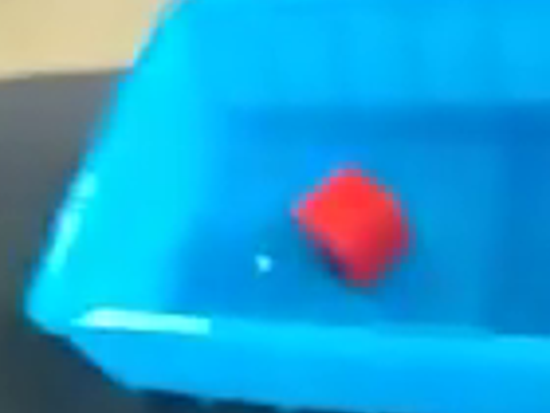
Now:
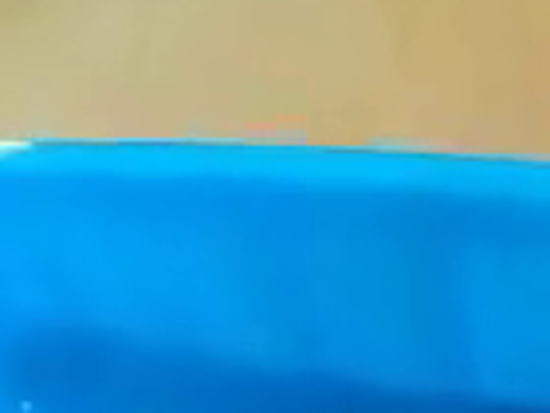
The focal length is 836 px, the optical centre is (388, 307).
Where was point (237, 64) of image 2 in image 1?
hidden
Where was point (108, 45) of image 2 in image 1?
[97, 14]
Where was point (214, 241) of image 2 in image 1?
[384, 28]
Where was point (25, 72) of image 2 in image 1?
[20, 45]
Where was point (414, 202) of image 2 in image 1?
out of view
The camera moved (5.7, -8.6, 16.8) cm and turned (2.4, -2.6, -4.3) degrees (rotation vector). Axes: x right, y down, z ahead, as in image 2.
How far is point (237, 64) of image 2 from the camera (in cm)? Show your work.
Same point in image 1: hidden, so can't triangulate
Depth ≈ 146.8 cm
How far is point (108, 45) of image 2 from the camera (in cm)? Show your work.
Same point in image 1: (97, 14)
Lens distortion: too large to triangulate
Depth ≈ 160.9 cm
